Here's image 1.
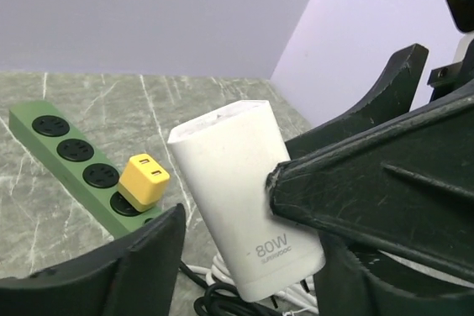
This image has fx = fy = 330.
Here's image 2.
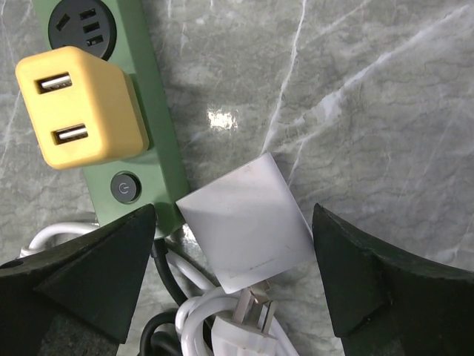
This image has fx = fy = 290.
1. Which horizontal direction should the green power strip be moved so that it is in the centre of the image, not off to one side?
right
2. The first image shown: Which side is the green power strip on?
left
